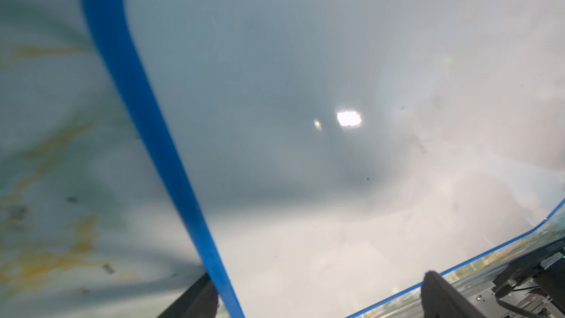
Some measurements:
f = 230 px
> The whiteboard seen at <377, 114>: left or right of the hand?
right
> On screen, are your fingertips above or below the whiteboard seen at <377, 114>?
below
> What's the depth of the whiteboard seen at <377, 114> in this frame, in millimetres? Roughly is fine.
78 mm
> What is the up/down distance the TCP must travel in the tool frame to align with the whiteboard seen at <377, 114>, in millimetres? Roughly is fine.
65 mm up
